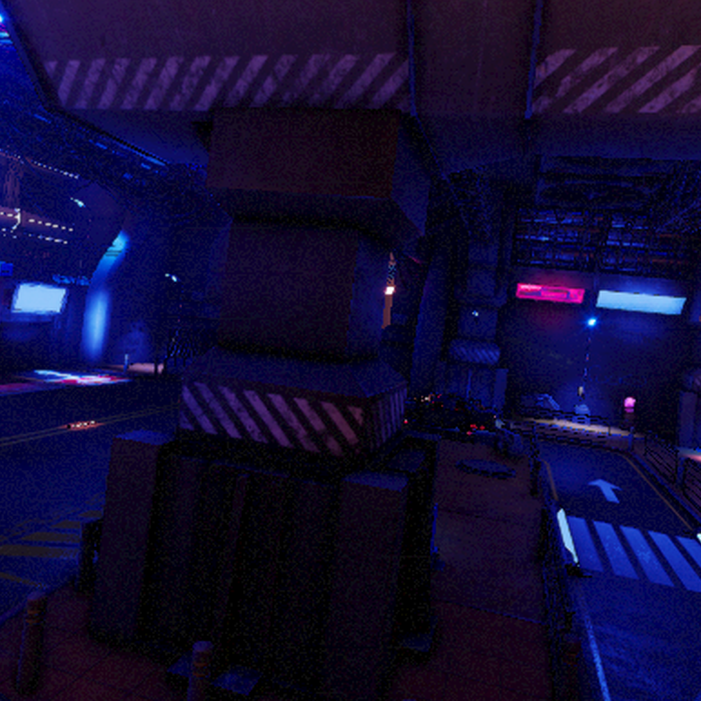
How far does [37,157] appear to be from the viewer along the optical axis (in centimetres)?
2691

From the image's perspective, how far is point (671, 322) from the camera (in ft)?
109

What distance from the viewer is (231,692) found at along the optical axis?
7194 mm

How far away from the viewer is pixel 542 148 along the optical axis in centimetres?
813

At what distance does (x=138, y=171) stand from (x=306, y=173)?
89.6 feet

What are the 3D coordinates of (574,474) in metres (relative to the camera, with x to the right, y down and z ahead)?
(8.32, 4.50, 21.77)

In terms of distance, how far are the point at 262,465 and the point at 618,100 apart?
20.7 ft

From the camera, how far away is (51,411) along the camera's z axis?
22.6 meters

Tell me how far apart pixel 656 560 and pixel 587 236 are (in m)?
22.8

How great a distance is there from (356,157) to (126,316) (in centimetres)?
3290

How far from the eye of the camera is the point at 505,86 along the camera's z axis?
22.3ft

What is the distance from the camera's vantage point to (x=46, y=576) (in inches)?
396

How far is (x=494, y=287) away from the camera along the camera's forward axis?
32474 millimetres

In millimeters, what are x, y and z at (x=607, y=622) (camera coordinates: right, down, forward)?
(4578, 4773, 10640)

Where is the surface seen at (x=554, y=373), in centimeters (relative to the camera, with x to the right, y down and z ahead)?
(1238, 122, 3514)

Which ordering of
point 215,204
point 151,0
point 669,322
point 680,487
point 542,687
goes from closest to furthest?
point 151,0, point 542,687, point 680,487, point 669,322, point 215,204

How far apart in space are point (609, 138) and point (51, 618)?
10098 mm

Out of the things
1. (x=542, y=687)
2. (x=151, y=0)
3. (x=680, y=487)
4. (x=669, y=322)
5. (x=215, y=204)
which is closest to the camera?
(x=151, y=0)

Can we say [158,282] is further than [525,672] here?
Yes

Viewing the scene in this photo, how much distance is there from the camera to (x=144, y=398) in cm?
2749

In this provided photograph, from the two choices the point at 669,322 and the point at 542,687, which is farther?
the point at 669,322

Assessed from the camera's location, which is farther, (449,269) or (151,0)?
(449,269)

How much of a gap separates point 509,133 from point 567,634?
6479 mm
